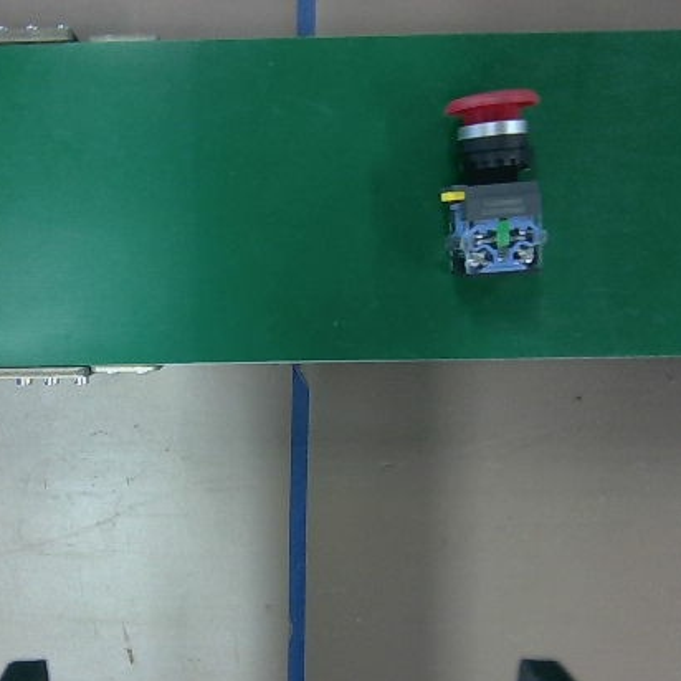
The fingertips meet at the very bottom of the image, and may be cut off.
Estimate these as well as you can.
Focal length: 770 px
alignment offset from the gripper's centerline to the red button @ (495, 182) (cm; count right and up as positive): (10, 13)
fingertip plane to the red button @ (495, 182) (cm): 20
